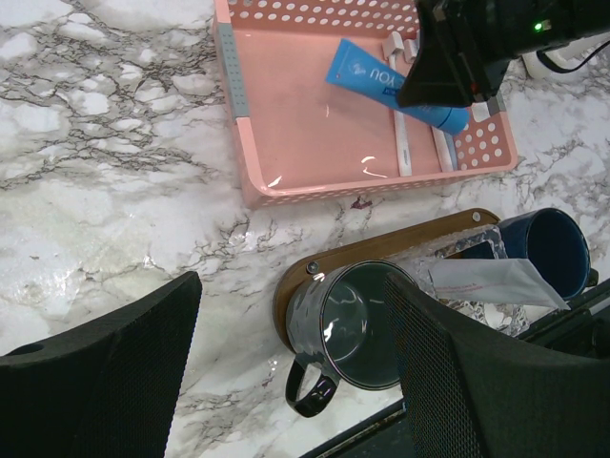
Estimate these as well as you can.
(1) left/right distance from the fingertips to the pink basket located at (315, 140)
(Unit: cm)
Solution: Right 1.4 centimeters
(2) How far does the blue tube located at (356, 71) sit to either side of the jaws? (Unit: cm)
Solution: Right 5.4 centimeters
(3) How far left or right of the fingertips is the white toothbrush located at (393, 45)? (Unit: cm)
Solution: Right 10.8 centimeters
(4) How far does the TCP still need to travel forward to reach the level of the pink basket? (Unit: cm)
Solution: 25.1 centimeters
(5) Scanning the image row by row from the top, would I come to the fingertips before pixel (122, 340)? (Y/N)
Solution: Y
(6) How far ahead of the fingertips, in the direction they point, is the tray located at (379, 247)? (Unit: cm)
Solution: 15.1 centimeters
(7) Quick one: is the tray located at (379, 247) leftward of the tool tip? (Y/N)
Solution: N
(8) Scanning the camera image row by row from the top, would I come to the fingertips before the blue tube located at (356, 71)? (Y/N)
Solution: N
